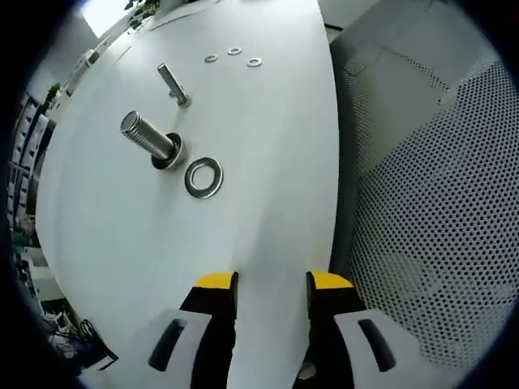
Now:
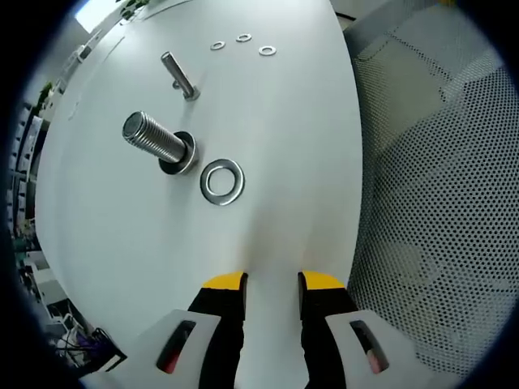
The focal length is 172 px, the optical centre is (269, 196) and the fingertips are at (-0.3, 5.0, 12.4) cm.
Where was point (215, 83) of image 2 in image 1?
[207, 92]
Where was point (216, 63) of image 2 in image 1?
[209, 74]
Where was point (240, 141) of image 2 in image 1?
[224, 143]
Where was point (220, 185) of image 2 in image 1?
[201, 180]
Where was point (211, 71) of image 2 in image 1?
[204, 81]
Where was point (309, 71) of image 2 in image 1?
[291, 80]
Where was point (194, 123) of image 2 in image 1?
[184, 127]
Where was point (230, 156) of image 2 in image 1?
[213, 155]
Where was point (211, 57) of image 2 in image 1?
[205, 69]
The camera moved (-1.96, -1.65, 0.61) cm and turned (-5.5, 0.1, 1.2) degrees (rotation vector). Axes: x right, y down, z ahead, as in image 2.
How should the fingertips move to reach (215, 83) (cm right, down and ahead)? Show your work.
Same point in image 1: (207, 92)
Lens distortion: too large to triangulate
Depth by eye ≈ 13.8 cm
Right of the camera ≈ -5.4 cm
Down from the camera ≈ -11.3 cm
From the fingertips = (right, down, depth) − fingertips = (-5.4, -11.3, 13.8) − (-0.3, 5.0, 12.4) = (-5.1, -16.3, 1.4) cm
Would closing now pinch that exact spot? no
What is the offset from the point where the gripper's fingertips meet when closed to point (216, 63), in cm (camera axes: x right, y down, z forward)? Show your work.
Same point in image 1: (209, 74)
Lens distortion: too large to triangulate
Depth by eye ≈ 14.1 cm
Right of the camera ≈ -5.8 cm
Down from the camera ≈ -14.7 cm
From the fingertips = (right, down, depth) − fingertips = (-5.8, -14.7, 14.1) − (-0.3, 5.0, 12.4) = (-5.5, -19.7, 1.7) cm
Would closing now pinch that exact spot? no
